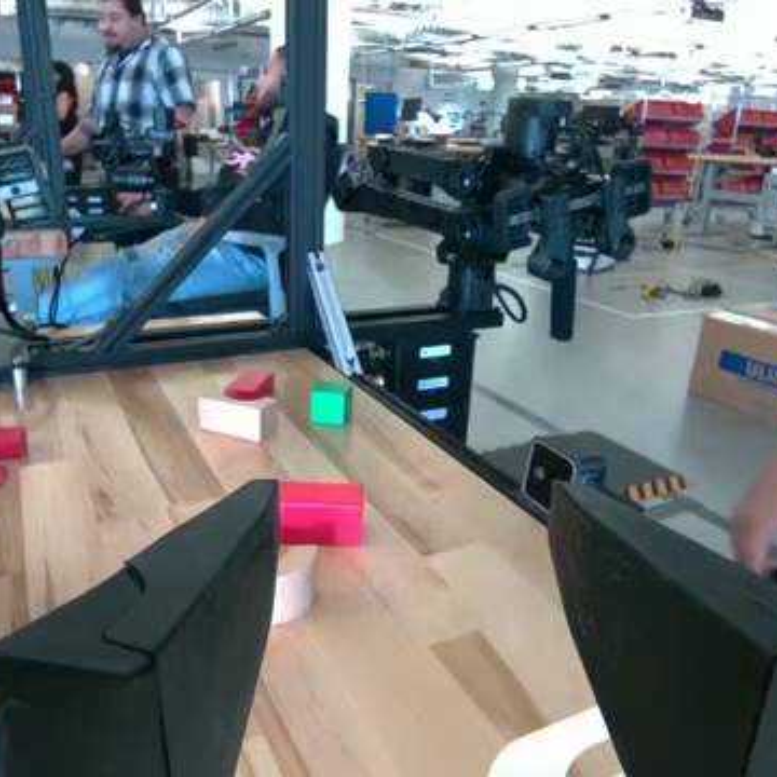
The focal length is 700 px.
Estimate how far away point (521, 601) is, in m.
0.399
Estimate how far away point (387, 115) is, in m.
3.696
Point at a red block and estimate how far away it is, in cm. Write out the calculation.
Pixel: (322, 506)
Opposite edges: (322, 484), (322, 544)
Size in pixels = 544 - 484 = 60 px
Physical size ≈ 3.8 cm
Depth = focal length · physical size / size in pixels = 700 · 3.8 / 60 = 44.3 cm
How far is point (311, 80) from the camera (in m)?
0.736
